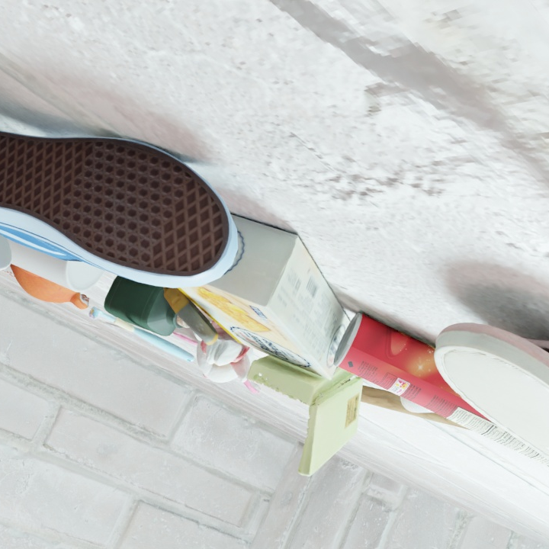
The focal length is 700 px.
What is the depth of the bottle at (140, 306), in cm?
93.2
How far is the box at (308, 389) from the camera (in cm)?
70.2
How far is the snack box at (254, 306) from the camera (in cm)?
57.9
